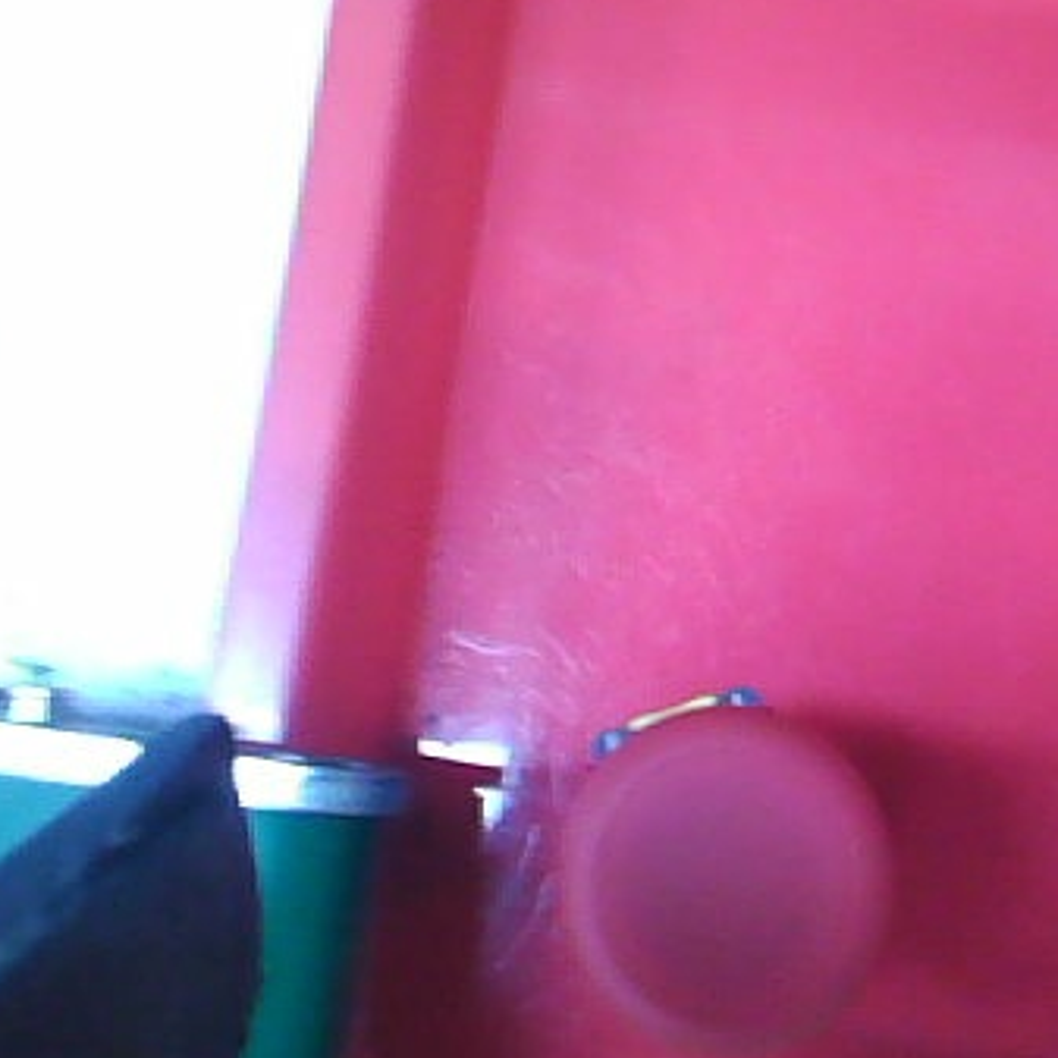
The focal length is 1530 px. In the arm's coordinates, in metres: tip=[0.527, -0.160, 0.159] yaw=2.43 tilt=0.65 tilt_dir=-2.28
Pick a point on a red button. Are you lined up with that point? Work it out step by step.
Red button: at (729, 883)
Where the gripper would land if lowered vertically: (738, 831)
Offset right in the picture ≈ -0.002 m
Offset up in the picture ≈ -0.006 m
Picture right, in the arm's axes = (cos(yaw), sin(yaw)) = (cos(2.43), sin(2.43)) = (-0.757, 0.653)
Picture up, in the arm's axes = (-sin(yaw), cos(yaw)) = (-0.653, -0.757)
Move = offset right × picture right + offset up × picture up = -0.002 × (-0.757, 0.653) + (-0.006) × (-0.653, -0.757) = (0.005, 0.003) m
New position = tip + move = (0.527, -0.160) + (0.005, 0.003) = (0.532, -0.157) m
Distance to move = √(0.005² + 0.003²) = 0.006 m
Lined up (within 0.02 m)? 0.006 < 0.02, so yes
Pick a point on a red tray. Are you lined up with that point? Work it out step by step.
Red tray: at (1031, 302)
Where the gripper would land if lowered vertically: (738, 831)
Offset right in the picture ≈ 0.053 m
Offset up in the picture ≈ 0.088 m
Picture right, in the arm's axes = (cos(yaw), sin(yaw)) = (cos(2.43), sin(2.43)) = (-0.757, 0.653)
Picture up, in the arm's axes = (-sin(yaw), cos(yaw)) = (-0.653, -0.757)
Move = offset right × picture right + offset up × picture up = 0.053 × (-0.757, 0.653) + 0.088 × (-0.653, -0.757) = (-0.098, -0.032) m
New position = tip + move = (0.527, -0.160) + (-0.098, -0.032) = (0.429, -0.192) m
Distance to move = √((-0.098)² + (-0.032)²) = 0.103 m
Lined up (within 0.02 m)? 0.103 ≥ 0.02, so no
